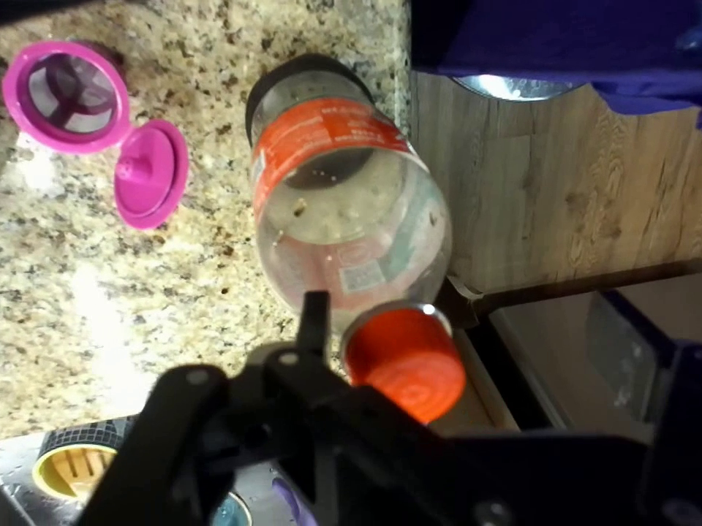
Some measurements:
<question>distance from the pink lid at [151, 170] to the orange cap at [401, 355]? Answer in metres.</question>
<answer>0.165</answer>
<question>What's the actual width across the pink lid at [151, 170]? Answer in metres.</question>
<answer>0.032</answer>
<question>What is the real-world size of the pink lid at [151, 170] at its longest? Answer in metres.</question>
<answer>0.052</answer>
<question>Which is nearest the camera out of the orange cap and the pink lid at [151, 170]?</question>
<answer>orange cap</answer>
